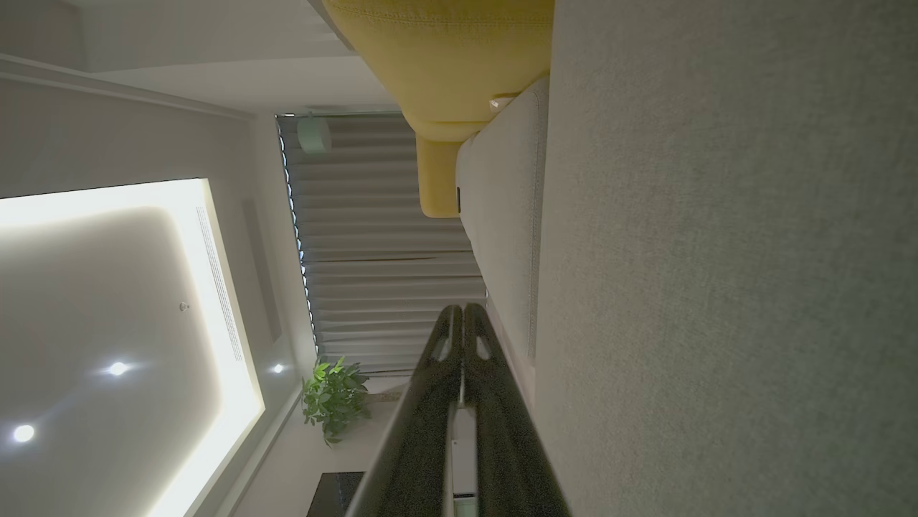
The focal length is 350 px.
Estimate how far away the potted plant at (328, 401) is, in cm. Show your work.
Real size: about 72.1 cm
Endpoints: (305, 421), (362, 375)
Size in pixels = sqrt((362 - 305)^2 + (421 - 375)^2) = 73 px
Depth = focal length * real size / size in pixels = 350 * 72.1 / 73 = 345.7 cm
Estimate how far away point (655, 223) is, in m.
0.187
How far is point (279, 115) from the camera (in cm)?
354.2
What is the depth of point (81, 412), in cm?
171.6
